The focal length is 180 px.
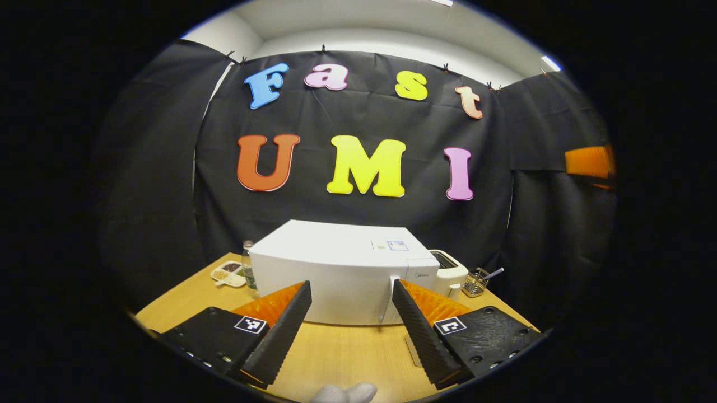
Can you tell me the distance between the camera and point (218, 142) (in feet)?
2.043

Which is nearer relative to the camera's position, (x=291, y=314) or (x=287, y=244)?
(x=291, y=314)

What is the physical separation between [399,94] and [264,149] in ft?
2.326

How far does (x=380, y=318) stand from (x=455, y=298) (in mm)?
240

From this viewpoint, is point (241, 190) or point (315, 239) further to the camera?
point (241, 190)

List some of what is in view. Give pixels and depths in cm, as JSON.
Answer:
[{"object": "microwave oven", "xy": [341, 273], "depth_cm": 30.0}]

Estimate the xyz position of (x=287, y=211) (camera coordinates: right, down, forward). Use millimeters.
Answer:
(-291, 36, 709)

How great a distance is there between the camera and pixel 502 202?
76.0 cm

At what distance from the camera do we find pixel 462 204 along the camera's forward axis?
2.533 feet

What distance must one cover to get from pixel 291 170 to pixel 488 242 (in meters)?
1.090

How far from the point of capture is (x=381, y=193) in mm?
761

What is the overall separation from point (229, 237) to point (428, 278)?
0.831 m

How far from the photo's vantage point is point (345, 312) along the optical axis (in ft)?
1.079

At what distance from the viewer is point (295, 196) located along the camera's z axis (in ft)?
2.343

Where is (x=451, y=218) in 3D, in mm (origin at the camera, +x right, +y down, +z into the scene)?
(457, 75, 779)

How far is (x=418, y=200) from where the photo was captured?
0.767 m

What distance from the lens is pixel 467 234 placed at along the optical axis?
2.555 ft
